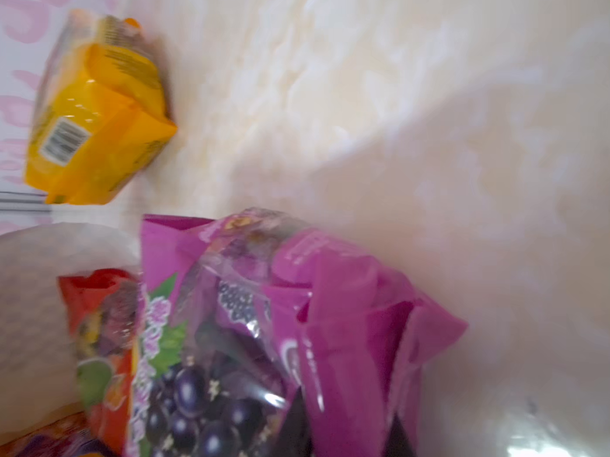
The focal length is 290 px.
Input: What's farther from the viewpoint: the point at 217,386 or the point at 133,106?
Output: the point at 133,106
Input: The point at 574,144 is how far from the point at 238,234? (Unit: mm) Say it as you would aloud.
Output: one hundred nineteen millimetres
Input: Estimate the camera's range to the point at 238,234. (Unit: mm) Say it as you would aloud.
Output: one hundred nineteen millimetres
